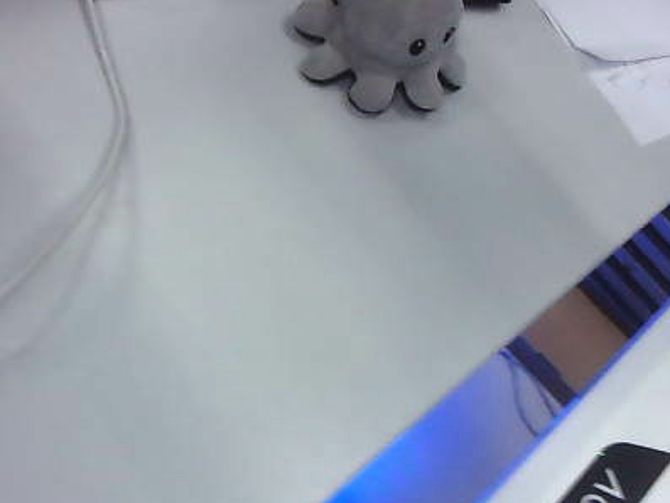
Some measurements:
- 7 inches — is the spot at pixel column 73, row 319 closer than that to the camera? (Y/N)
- N.
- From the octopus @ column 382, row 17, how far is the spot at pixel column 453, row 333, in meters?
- 0.157 meters.
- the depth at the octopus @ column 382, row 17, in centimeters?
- 38.1 centimeters.
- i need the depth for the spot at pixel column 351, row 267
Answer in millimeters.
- 353 millimeters.
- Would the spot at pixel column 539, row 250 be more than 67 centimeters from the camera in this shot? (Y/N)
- N.
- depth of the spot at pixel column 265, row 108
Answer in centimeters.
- 38.3 centimeters.
